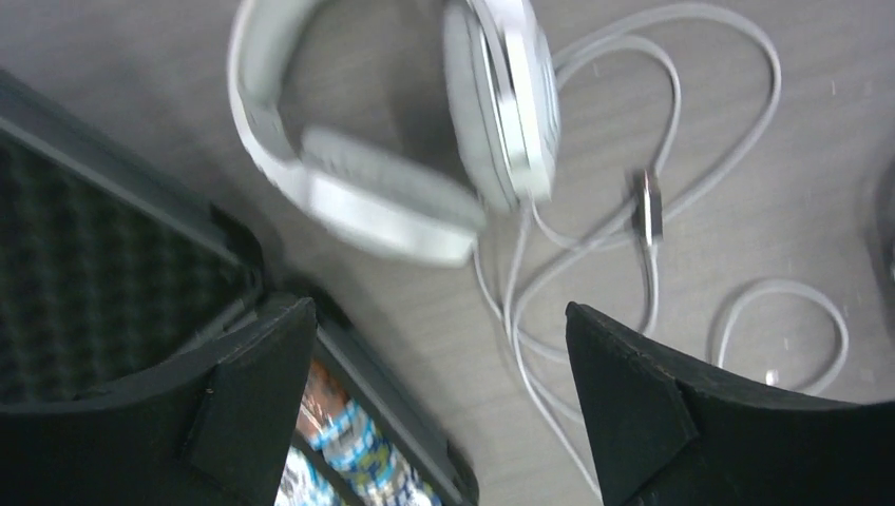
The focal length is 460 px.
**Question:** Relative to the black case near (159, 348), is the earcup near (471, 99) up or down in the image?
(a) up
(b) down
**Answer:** a

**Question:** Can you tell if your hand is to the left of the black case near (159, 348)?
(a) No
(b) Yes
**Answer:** a

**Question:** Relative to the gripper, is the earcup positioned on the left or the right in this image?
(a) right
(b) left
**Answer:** a

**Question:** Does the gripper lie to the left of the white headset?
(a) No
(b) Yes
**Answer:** a

